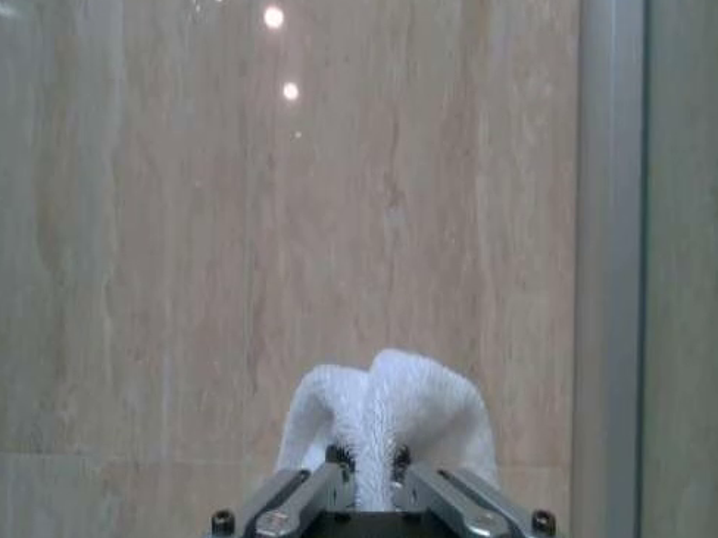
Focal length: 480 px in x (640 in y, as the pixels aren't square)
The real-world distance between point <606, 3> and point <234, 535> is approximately 37.9 centimeters.
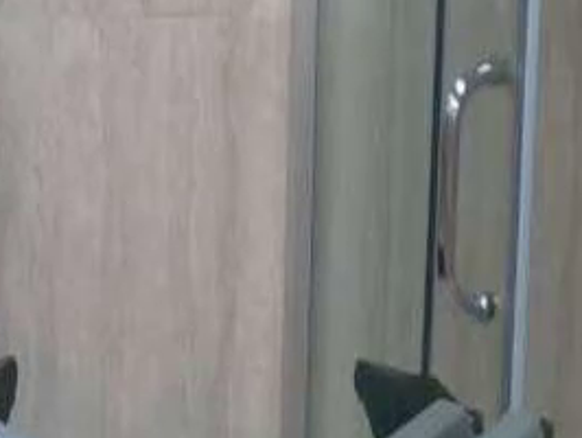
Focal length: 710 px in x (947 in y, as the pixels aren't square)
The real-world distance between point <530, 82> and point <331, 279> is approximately 44.9 centimeters.
